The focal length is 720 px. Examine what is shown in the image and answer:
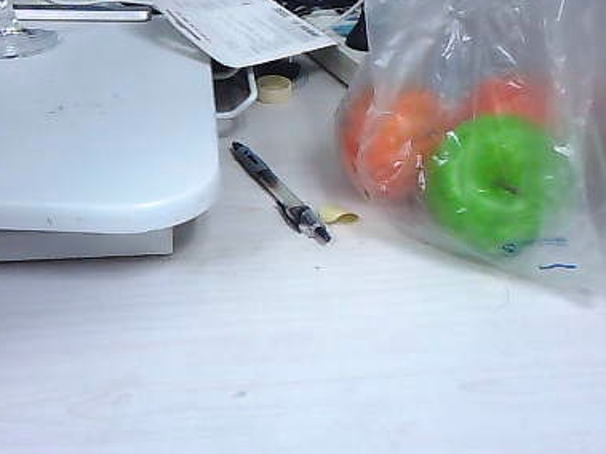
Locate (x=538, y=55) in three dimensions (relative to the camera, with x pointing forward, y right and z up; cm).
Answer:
(37.6, 12.1, 8.9)

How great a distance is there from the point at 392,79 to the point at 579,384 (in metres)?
0.190

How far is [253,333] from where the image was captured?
372 millimetres

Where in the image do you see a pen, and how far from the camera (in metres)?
(280, 195), 0.487 metres

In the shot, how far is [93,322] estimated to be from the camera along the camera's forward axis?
14.67 inches

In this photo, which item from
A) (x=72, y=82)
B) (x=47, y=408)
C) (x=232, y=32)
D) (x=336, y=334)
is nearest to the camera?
(x=47, y=408)

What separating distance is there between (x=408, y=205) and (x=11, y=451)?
0.260 metres

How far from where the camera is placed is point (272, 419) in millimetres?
324

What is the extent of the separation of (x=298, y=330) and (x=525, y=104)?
0.562 feet

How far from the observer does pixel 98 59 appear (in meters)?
0.540

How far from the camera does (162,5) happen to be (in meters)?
0.593

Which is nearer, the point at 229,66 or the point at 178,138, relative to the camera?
the point at 178,138

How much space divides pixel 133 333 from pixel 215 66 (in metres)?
0.264

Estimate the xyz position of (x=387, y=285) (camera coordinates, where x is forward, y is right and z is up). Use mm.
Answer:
(413, 48, -33)

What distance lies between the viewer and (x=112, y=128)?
17.37 inches

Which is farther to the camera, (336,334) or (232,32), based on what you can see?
(232,32)

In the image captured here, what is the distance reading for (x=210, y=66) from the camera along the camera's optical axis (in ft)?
1.782

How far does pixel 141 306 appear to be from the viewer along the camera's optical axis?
1.266ft
